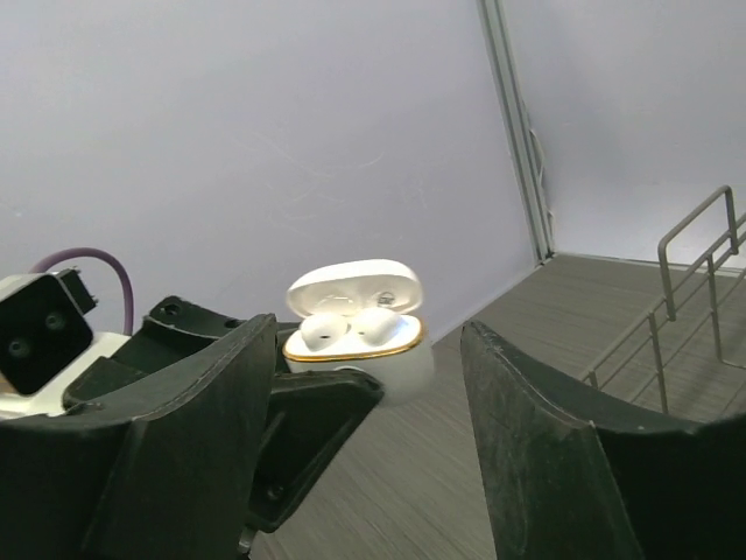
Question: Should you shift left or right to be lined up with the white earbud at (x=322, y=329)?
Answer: Easy: left.

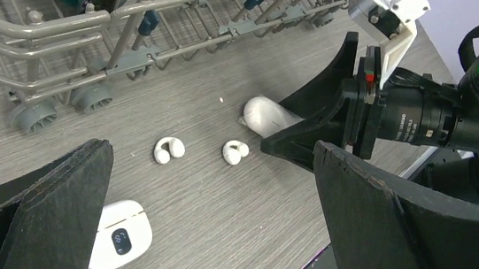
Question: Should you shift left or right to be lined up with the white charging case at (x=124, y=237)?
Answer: Easy: left.

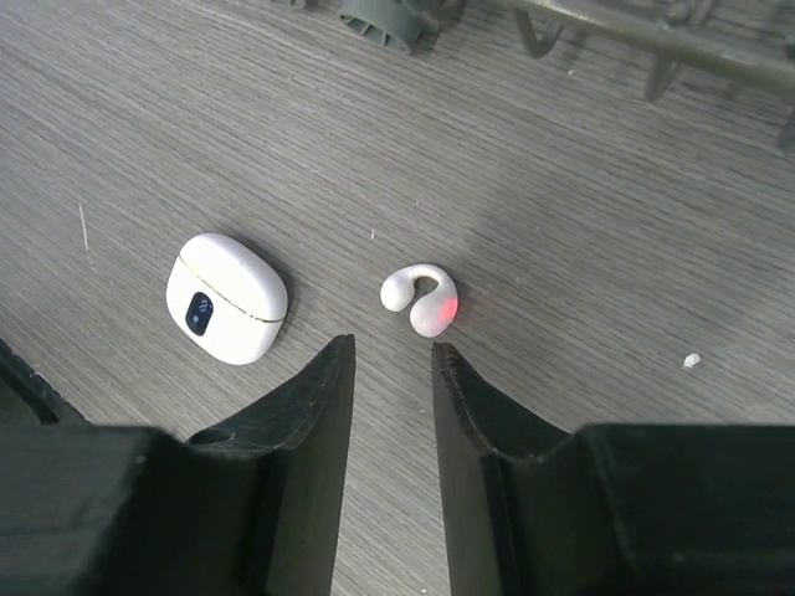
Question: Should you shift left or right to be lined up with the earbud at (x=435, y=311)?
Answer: Easy: right.

